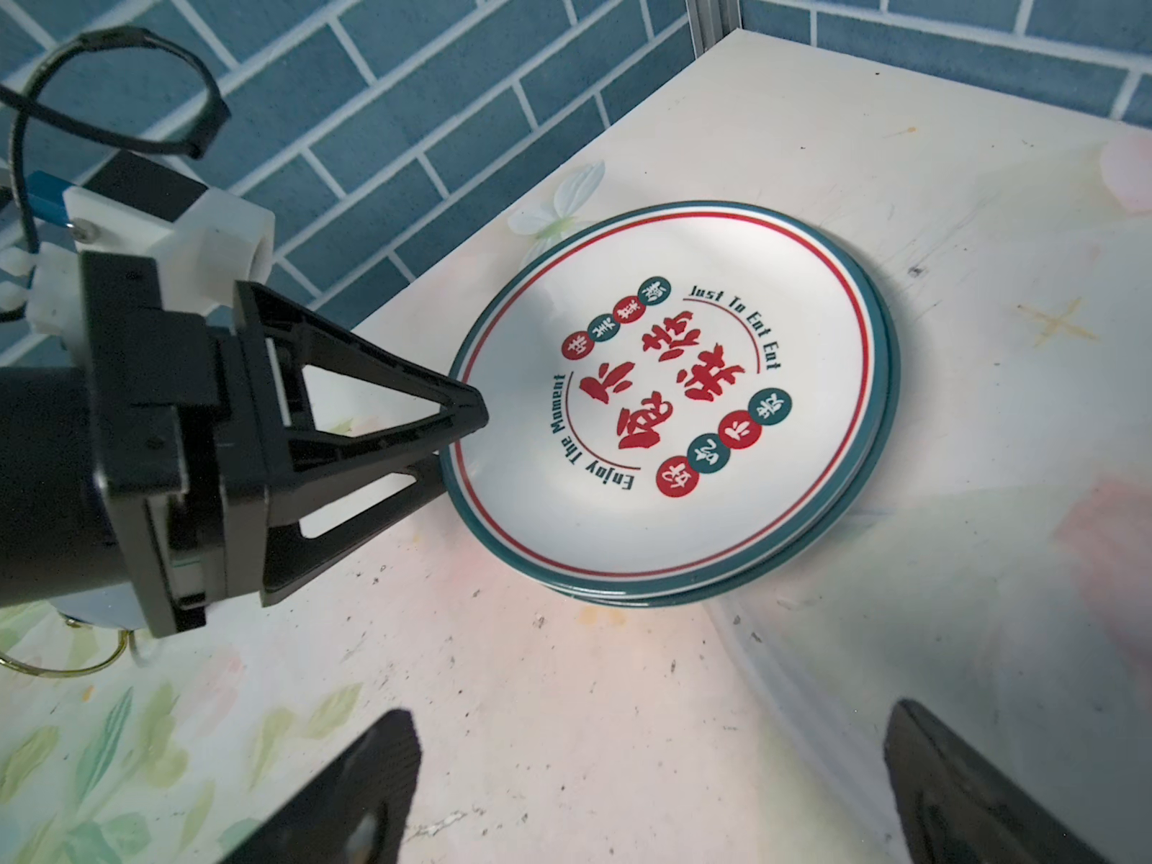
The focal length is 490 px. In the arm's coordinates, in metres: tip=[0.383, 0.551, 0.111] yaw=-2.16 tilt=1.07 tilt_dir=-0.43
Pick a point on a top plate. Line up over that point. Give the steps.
Top plate: pixel (672, 361)
Where the gripper would land: (717, 757)
Gap right in the picture ≈ -0.003 m
Gap up in the picture ≈ 0.157 m
Picture right, in the arm's axes = (cos(yaw), sin(yaw)) = (cos(-2.16), sin(-2.16)) = (-0.556, -0.831)
Picture up, in the arm's axes = (-sin(yaw), cos(yaw)) = (0.831, -0.556)
Move = gap right * picture right + gap up * picture up = -0.003 * (-0.556, -0.831) + 0.157 * (0.831, -0.556) = (0.132, -0.085) m
Goal = tip + move = (0.383, 0.551) + (0.132, -0.085) = (0.515, 0.466) m
Length of the move = sqrt(0.132^2 + (-0.085)^2) = 0.157 m
Lined up to begin with (within 0.02 m)? 0.157 >= 0.02, so no
